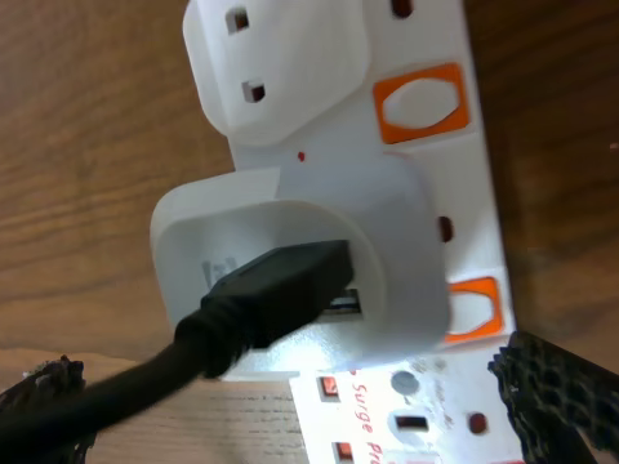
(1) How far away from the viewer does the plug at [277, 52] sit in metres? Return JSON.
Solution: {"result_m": 0.105}
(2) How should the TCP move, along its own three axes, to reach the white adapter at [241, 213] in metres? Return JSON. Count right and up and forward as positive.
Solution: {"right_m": -0.007, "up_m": 0.039, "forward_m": 0.008}
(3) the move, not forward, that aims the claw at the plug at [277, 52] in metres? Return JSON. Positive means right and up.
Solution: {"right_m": 0.000, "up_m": 0.068}
